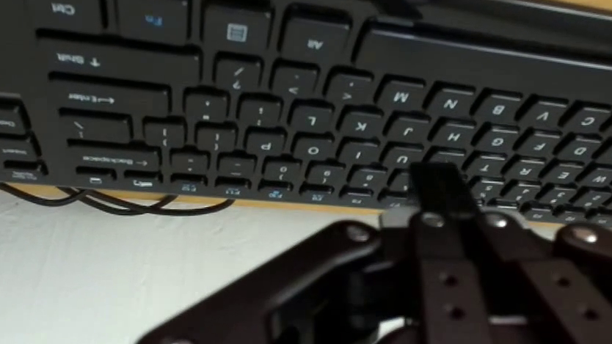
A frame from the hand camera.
Prompt: The keys at <361, 122> vs point <173, 232>: is the first one nearer the camera? Yes or no?
Response: Yes

Prompt: Compared with point <125, 54>, is point <117, 243> farther from the camera? Yes or no?
Response: Yes

Prompt: Find which of point <269, 83> and point <111, 258> lies farther from the camera.
Response: point <111, 258>

